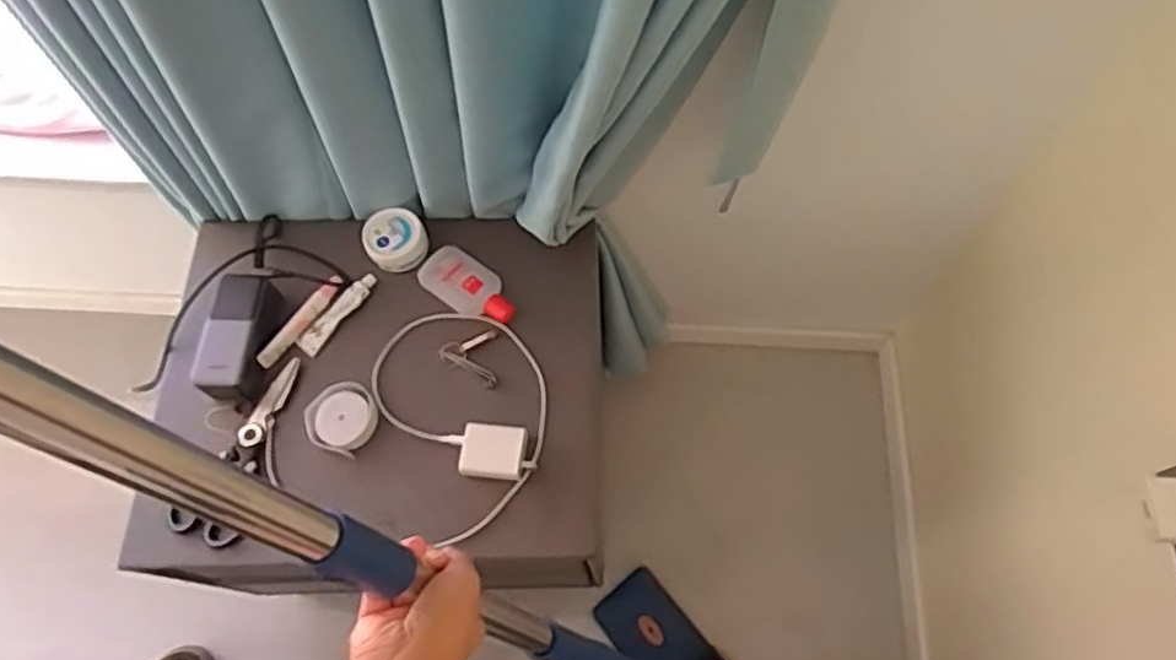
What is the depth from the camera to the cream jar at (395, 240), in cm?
90.2
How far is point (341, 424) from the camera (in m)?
0.819
